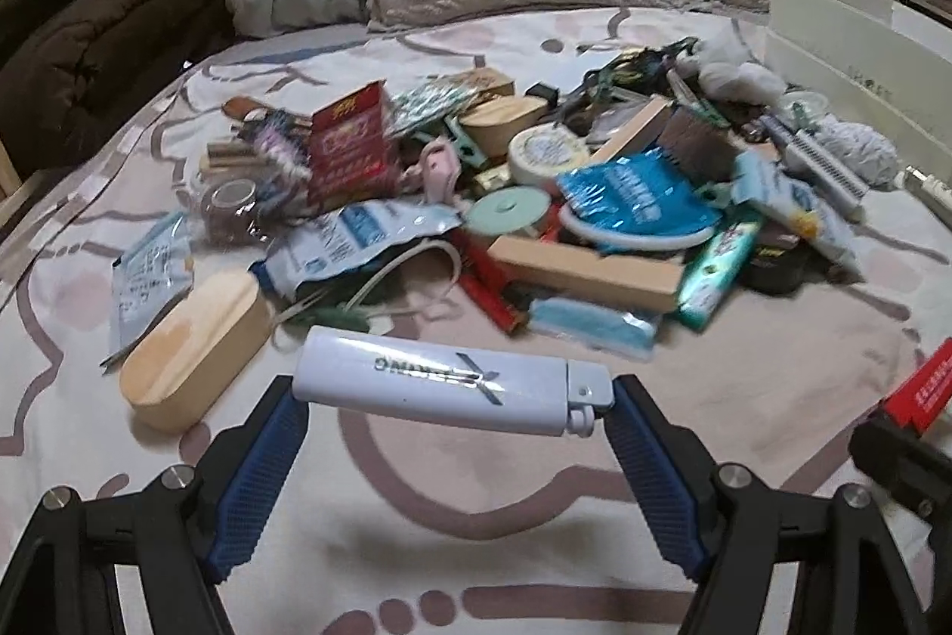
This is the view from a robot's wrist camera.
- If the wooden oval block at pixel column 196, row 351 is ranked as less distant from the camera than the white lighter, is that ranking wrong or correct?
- Wrong.
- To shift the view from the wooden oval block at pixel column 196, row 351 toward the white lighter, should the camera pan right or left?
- Right.
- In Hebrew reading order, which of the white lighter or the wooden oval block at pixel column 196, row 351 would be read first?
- The white lighter.
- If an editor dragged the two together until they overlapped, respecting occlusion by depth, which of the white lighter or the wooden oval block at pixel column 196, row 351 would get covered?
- The wooden oval block.
